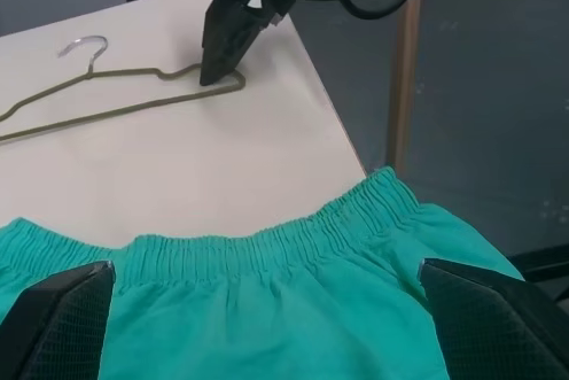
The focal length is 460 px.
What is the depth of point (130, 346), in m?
0.189
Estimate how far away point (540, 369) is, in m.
0.065
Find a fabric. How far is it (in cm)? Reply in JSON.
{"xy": [273, 375], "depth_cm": 16.4}
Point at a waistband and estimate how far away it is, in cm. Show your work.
Position in the image: (375, 207)
Endpoints: (8, 264), (418, 207)
Size in the image = sqrt((418 - 8)^2 + (264 - 207)^2) = 414 px
True size ≈ 20.8 cm
Distance from the camera = focal length * true size / size in the image = 460 * 20.8 / 414 = 23.1 cm
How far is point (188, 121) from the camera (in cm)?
33.3
